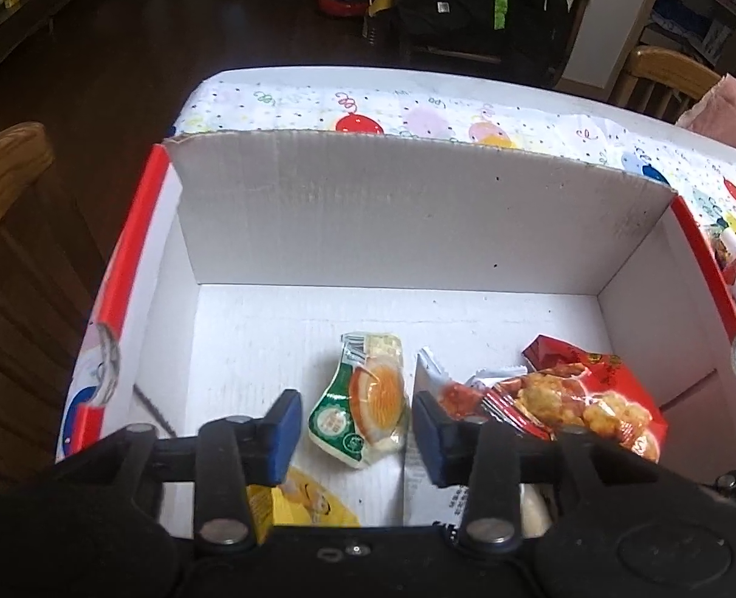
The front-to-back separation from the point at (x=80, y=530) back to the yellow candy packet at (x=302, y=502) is 12.0cm.
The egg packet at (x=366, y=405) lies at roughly 19.8cm from the camera.
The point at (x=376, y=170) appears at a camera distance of 20.3cm.
